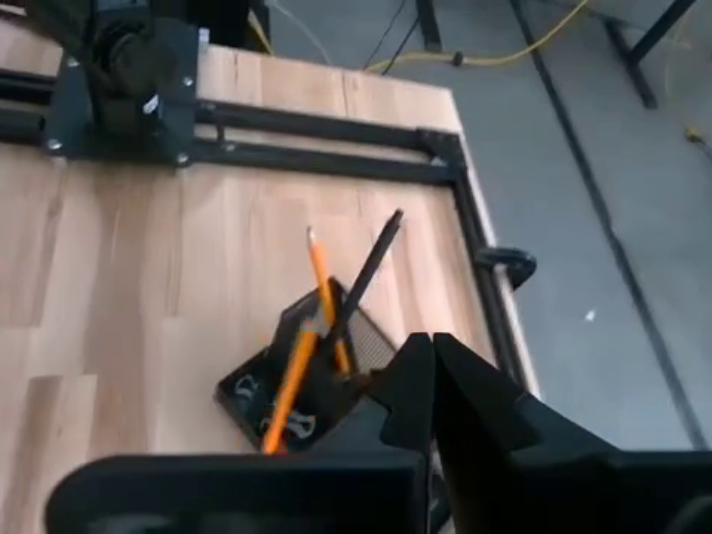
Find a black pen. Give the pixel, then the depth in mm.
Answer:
[376,257], 383 mm

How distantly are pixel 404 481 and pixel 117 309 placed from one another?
0.432 m

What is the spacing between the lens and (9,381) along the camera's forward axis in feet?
1.212

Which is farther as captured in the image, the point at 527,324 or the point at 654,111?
the point at 654,111

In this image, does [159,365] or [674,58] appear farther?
[674,58]

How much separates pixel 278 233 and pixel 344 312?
0.539 feet

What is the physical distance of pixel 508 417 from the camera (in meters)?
0.066

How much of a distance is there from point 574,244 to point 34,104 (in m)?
1.757

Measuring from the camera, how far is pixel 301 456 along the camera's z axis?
0.037 meters

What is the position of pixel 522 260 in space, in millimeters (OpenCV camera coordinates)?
(189, -8, 532)

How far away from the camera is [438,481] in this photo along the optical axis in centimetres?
40.7

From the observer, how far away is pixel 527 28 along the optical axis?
8.087 feet

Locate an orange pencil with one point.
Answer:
(297, 364)

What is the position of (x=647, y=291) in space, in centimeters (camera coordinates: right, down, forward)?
(114.3, 9.6, 180.5)

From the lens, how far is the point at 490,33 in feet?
7.654

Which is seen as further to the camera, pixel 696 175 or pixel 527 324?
pixel 696 175

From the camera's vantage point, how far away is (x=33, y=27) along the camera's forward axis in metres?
0.533

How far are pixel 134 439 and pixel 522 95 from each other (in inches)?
87.75

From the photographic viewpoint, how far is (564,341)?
61.78 inches
